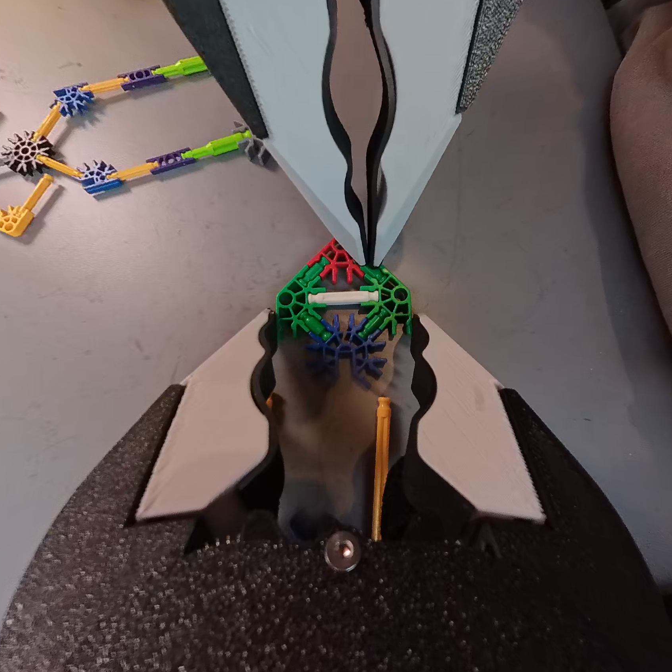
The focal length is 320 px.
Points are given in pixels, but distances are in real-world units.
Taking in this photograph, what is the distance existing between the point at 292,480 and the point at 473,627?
107 mm

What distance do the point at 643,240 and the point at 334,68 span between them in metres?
0.187

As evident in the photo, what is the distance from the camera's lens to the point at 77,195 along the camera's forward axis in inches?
6.75

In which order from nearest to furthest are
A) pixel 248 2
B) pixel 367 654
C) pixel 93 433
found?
pixel 367 654
pixel 248 2
pixel 93 433

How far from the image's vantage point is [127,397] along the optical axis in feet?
0.485

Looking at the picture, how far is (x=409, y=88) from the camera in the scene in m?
0.091

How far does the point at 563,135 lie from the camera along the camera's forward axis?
0.583ft

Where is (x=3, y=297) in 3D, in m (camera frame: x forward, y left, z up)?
(0.159, 0.156, 0.017)

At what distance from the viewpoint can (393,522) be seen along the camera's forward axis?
133 millimetres

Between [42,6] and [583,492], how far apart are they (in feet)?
1.112

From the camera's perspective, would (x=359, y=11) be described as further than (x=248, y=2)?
Yes

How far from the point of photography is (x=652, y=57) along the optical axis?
0.508ft

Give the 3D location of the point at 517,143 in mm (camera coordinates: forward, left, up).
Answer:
(177, -101, 105)

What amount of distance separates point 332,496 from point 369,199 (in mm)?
124

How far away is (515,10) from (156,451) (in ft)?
0.443

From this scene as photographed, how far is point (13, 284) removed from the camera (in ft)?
0.527

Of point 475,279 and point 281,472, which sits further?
point 475,279

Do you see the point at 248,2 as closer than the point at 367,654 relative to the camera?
No

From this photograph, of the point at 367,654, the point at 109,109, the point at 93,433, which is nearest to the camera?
the point at 367,654

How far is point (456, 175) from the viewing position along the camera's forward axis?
0.567ft

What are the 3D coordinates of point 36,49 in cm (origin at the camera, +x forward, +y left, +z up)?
(19.2, 16.5, 15.8)

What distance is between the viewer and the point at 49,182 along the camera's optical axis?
0.170 metres

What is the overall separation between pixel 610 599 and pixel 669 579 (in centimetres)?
14.2
